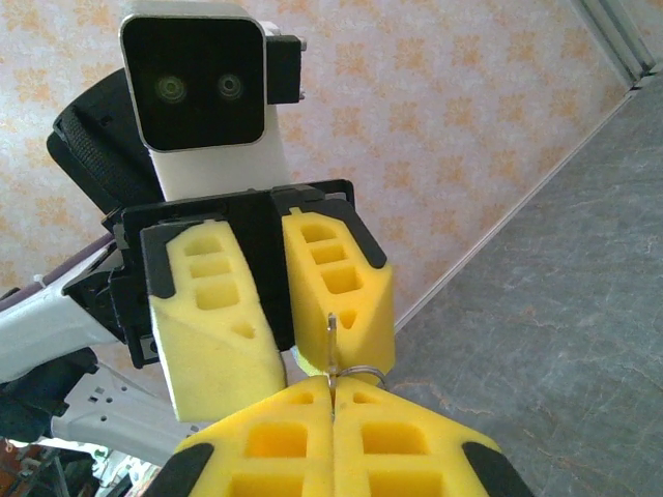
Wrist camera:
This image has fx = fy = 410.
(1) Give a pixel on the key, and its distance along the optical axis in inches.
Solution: (x=332, y=347), 3.7 in
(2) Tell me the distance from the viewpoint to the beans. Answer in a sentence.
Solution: No beans in view, so I can't say.
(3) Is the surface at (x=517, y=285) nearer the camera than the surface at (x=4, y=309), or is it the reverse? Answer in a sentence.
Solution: The surface at (x=4, y=309) sits closer.
